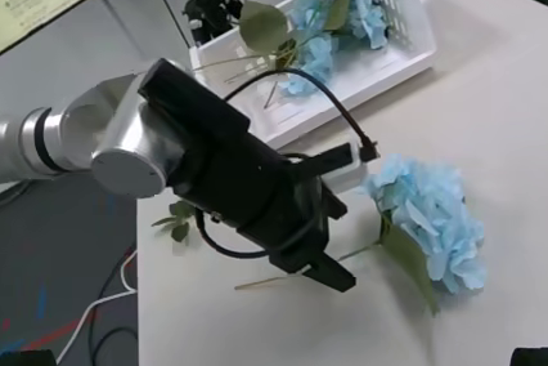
Ignore everything else; how wide is the big leaf at pixel (259, 27)?
[A] 8.7 cm
[B] 4.5 cm
[C] 32.6 cm
[D] 16.9 cm
Answer:
A
How far into the scene is the big leaf at pixel (259, 27), counting from the camera?
[A] 92.9 cm
[B] 187.3 cm
Answer:
A
